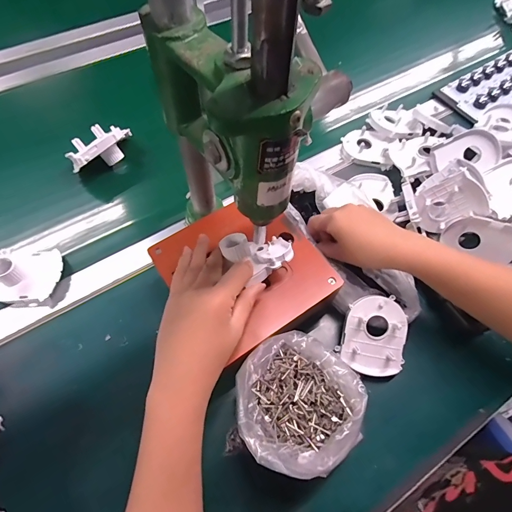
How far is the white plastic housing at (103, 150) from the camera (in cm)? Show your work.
Opposite edges: (73, 145), (132, 133)
Physical size ≈ 8.5 cm
Apparent size = √((132 − 73)² + (145 − 133)²) = 60 px
Focal length ≈ 340 px
Distance from the camera = focal length × physical size ÷ apparent size = 340 × 8.5 ÷ 60 = 48.2 cm
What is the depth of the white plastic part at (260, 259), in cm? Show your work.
Opposite edges: (222, 254), (294, 254)
Physical size ≈ 7.1 cm
Apparent size = 294 − 222 = 72 px
Distance from the camera = focal length × physical size ÷ apparent size = 340 × 7.1 ÷ 72 = 33.5 cm
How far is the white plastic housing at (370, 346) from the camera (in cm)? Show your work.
Opposite edges: (374, 294), (374, 377)
Physical size ≈ 8.9 cm
Apparent size = 377 − 294 = 83 px
Distance from the camera = focal length × physical size ÷ apparent size = 340 × 8.9 ÷ 83 = 36.5 cm
